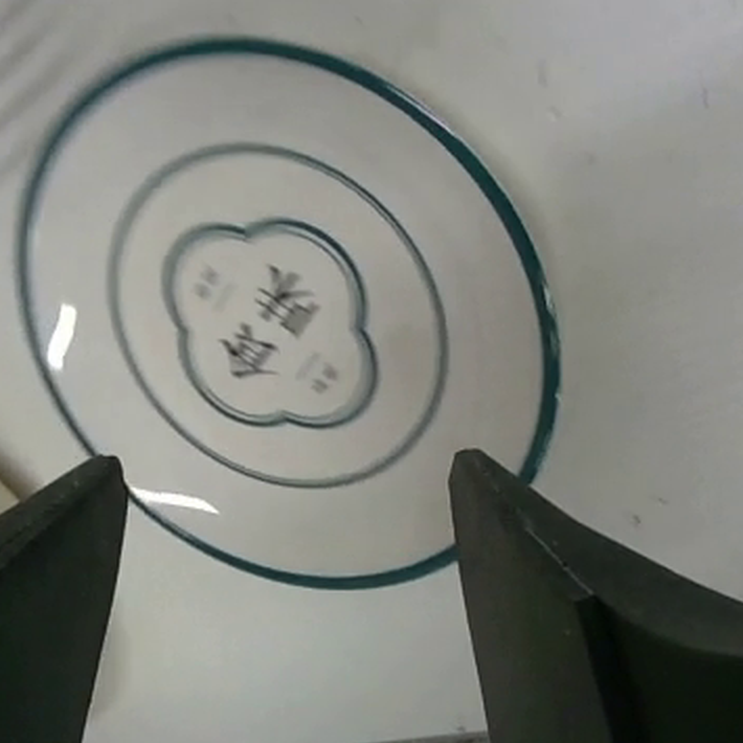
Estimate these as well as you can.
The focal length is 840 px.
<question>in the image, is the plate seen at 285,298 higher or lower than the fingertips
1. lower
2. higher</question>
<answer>2</answer>
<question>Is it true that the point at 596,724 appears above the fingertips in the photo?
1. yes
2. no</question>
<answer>2</answer>
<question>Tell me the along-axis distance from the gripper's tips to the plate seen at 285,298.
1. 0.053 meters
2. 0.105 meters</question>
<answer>2</answer>
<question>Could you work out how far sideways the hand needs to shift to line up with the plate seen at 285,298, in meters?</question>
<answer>0.007 meters left</answer>
